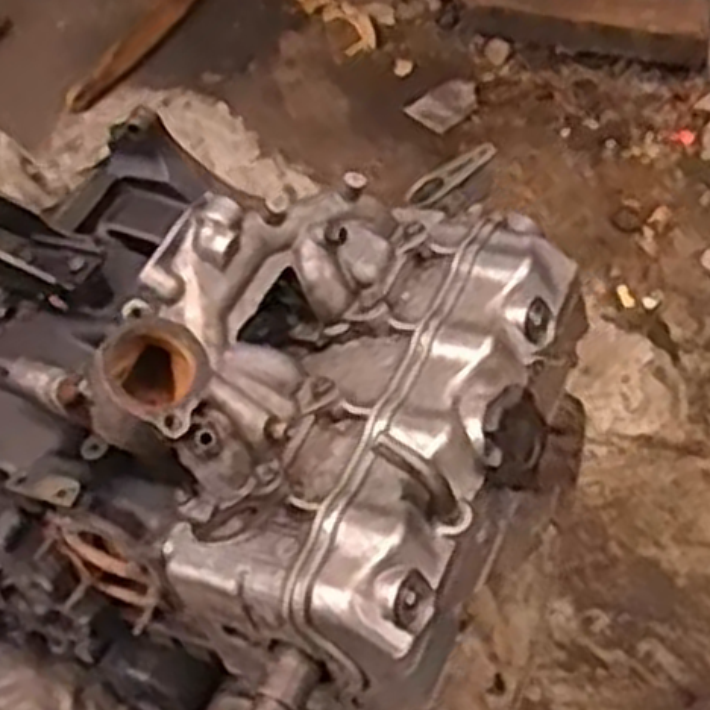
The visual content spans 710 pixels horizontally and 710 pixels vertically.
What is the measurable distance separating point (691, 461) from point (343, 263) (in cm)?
99.7

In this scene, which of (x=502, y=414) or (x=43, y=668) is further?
(x=43, y=668)

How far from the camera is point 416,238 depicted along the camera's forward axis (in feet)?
2.69

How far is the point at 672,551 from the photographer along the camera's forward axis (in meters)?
1.59

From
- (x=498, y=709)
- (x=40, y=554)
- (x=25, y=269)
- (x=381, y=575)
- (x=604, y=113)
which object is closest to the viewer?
(x=381, y=575)

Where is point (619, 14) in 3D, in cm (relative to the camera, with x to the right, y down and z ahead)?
(43.1, -55.4, 189.3)

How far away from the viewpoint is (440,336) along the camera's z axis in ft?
2.54

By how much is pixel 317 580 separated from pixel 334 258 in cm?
21.3

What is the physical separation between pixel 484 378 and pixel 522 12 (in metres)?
1.35

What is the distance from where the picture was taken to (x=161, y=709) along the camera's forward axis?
90.6 centimetres

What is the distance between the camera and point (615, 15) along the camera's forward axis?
6.249ft

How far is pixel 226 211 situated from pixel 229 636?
10.10 inches

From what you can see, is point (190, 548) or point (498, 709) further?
point (498, 709)

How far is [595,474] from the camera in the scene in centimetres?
163.5

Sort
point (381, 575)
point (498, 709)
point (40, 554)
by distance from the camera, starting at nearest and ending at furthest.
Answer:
point (381, 575) < point (40, 554) < point (498, 709)

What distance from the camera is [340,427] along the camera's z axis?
0.74m

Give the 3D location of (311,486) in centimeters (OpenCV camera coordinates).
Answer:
(-2.6, 7.8, 72.7)

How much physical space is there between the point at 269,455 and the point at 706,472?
1069 millimetres

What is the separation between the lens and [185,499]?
0.72m

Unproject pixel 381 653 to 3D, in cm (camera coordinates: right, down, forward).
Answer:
(1.5, 16.4, 68.1)

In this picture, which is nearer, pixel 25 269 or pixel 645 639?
pixel 25 269

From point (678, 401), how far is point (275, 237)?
1.06 meters

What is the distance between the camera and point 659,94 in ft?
6.31
